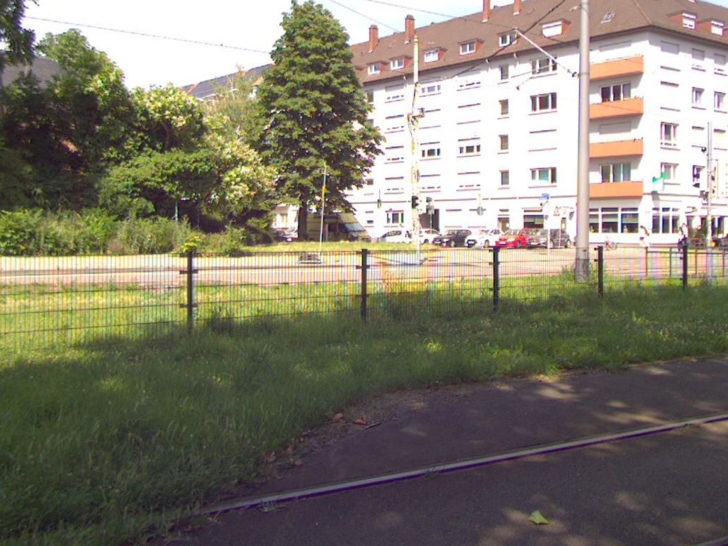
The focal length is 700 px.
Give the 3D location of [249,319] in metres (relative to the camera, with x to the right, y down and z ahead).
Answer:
(-1.50, 0.58, 9.08)

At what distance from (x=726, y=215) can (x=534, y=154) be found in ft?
52.3

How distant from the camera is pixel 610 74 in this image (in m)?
53.0

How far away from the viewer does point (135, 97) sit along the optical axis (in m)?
32.9

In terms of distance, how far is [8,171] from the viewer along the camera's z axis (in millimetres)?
32357

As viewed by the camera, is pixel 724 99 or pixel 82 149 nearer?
pixel 82 149

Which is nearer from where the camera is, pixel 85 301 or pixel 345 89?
pixel 85 301

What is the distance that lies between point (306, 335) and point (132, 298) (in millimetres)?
5139

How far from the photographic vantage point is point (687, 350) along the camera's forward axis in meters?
8.27

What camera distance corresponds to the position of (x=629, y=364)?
752 cm

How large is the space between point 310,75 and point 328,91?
6.26 feet

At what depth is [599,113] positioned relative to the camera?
53780 mm

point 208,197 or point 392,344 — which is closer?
point 392,344

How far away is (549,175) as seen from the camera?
62.1 metres

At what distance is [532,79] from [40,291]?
49.9 meters

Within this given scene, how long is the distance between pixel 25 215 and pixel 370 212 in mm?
42829

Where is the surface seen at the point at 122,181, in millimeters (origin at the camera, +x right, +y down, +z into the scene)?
(-12082, -4353, 33802)

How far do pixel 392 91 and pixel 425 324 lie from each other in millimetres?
63566

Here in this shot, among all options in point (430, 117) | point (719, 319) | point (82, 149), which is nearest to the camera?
point (719, 319)

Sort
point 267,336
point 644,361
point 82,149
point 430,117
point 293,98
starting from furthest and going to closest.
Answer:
point 430,117 > point 293,98 > point 82,149 > point 267,336 > point 644,361

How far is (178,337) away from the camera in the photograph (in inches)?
324

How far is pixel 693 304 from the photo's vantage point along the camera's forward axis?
12.2m

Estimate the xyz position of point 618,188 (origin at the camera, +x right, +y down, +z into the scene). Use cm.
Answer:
(1842, -602, 5243)
